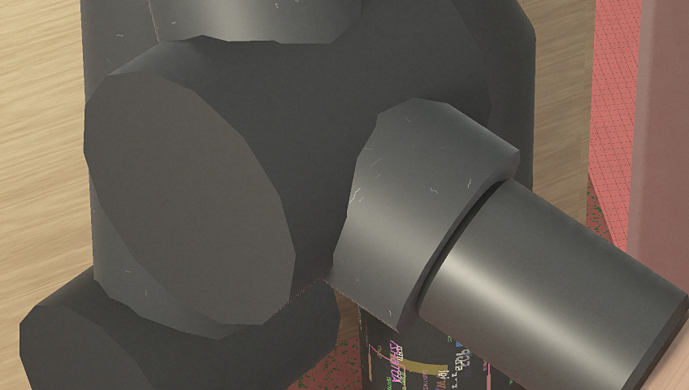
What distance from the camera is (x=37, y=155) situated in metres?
0.876

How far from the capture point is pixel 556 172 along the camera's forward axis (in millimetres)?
1060

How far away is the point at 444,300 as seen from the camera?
1.956 feet

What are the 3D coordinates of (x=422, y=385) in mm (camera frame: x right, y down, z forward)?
(39, 95, 934)

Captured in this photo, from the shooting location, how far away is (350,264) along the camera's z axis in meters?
0.597

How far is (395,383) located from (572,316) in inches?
14.45

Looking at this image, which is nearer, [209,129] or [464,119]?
[209,129]

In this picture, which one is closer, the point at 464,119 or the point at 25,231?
the point at 464,119

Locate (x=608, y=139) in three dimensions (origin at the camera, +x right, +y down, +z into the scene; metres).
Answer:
(0.328, -0.069, 2.320)

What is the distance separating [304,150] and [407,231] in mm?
42

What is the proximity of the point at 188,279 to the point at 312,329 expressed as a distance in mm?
184

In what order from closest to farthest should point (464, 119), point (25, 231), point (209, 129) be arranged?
point (209, 129) → point (464, 119) → point (25, 231)

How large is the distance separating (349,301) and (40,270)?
194mm

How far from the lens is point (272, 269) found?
23.16 inches

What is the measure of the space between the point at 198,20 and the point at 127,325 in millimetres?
192

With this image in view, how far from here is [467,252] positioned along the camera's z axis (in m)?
0.590

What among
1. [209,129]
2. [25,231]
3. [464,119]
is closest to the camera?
[209,129]

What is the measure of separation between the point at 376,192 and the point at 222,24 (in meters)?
0.072

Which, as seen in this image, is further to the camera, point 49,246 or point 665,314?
point 49,246

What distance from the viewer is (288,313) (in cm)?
78.8

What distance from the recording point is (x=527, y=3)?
0.981m

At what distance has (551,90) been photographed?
102.4 cm

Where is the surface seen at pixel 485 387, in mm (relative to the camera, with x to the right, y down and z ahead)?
(71, 97, 938)
